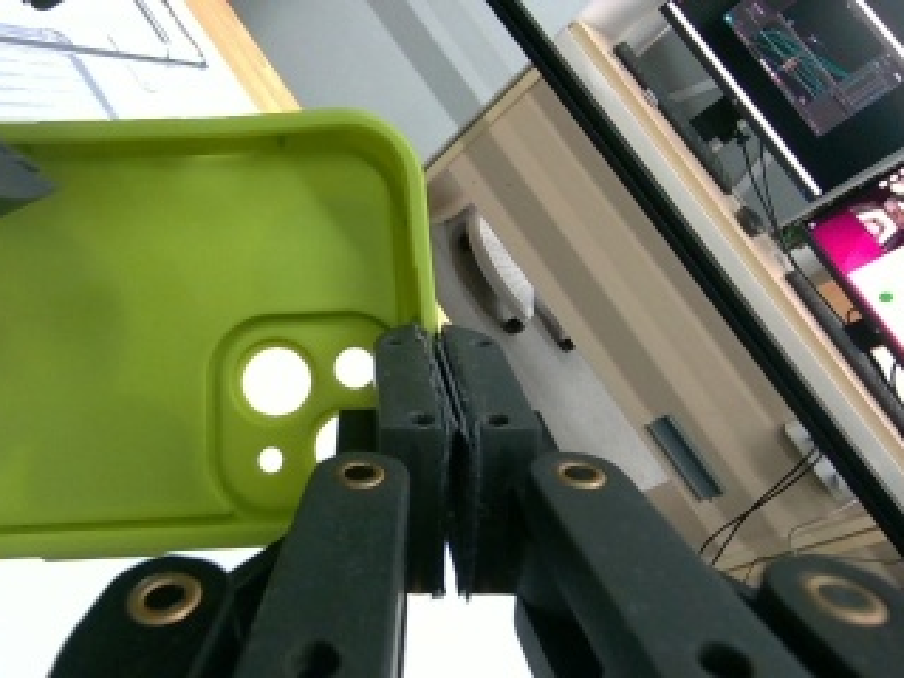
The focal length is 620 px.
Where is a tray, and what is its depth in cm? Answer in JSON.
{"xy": [24, 416], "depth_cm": 9.5}
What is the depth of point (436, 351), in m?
0.09
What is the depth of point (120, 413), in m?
0.10
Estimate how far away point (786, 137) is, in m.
1.46
